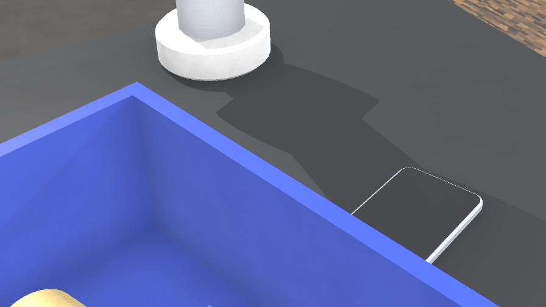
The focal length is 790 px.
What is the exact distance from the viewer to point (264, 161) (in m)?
0.464

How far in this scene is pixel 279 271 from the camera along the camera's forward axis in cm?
48.4

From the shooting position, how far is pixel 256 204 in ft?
1.540

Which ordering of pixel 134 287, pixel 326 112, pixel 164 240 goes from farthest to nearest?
pixel 326 112 > pixel 164 240 > pixel 134 287

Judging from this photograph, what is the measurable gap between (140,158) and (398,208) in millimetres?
196

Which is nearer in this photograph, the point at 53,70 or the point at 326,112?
the point at 326,112

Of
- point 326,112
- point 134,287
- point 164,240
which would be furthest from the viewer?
point 326,112

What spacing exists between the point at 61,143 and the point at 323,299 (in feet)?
0.632

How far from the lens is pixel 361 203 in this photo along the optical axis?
24.30 inches

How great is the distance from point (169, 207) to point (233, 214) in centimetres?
8.2

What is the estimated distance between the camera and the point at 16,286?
1.736 feet

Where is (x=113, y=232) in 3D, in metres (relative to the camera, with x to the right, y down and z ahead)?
(-0.115, 0.057, 0.570)

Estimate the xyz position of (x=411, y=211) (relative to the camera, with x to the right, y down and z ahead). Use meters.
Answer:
(0.103, 0.044, 0.595)

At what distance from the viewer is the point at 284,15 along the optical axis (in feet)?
2.892

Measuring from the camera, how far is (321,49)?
0.817 m

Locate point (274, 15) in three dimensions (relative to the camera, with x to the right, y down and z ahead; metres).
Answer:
(0.002, -0.153, 0.882)

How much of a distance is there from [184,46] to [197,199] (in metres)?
0.271

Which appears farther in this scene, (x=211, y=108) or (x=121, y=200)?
(x=211, y=108)

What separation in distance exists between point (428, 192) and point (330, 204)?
7.91 inches

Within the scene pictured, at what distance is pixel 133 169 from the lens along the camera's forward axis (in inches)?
21.98

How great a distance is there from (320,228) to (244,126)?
0.954 ft

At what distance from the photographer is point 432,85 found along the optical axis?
75.3 centimetres

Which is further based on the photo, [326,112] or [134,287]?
[326,112]
